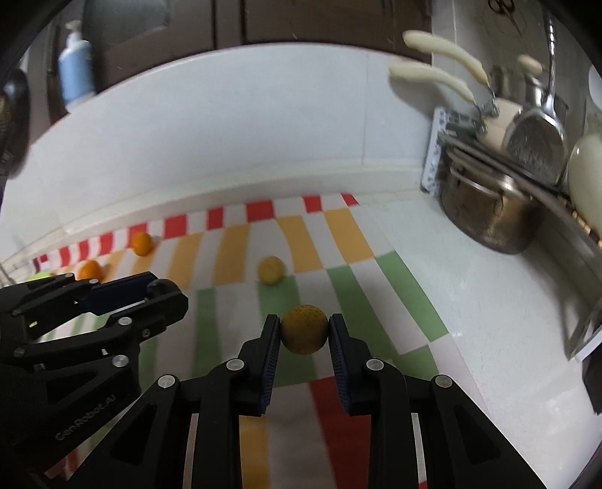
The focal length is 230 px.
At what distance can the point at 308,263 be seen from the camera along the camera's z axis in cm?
25.7

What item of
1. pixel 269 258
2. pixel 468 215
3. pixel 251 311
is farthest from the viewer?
pixel 468 215

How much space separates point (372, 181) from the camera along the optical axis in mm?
372

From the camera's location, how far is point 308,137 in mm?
322

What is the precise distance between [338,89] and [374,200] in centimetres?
18.6

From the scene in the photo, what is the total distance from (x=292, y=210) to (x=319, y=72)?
0.691ft

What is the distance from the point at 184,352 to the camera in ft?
0.568

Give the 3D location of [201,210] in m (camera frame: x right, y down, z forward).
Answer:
(-0.153, -0.054, 0.333)

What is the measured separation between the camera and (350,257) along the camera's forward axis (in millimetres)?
261

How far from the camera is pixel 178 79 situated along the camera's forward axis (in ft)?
0.723

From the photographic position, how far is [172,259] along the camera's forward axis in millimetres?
270

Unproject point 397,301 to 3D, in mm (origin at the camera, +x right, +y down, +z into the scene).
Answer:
(94, 55, 206)

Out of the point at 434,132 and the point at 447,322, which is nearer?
the point at 447,322

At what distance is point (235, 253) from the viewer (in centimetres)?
27.5

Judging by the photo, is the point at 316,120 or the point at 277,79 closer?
the point at 277,79

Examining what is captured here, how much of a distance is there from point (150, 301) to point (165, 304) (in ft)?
0.038

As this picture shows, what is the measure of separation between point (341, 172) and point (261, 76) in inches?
7.55
